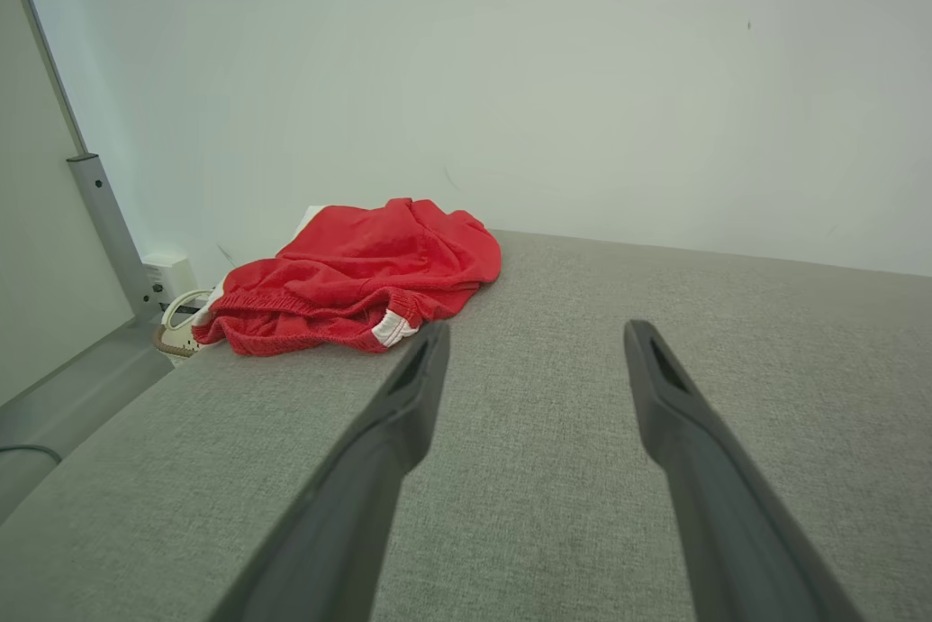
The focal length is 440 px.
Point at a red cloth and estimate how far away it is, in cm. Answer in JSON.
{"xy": [377, 282], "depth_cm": 31.7}
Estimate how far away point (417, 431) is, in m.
0.083
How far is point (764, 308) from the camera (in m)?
0.345
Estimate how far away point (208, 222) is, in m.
0.766
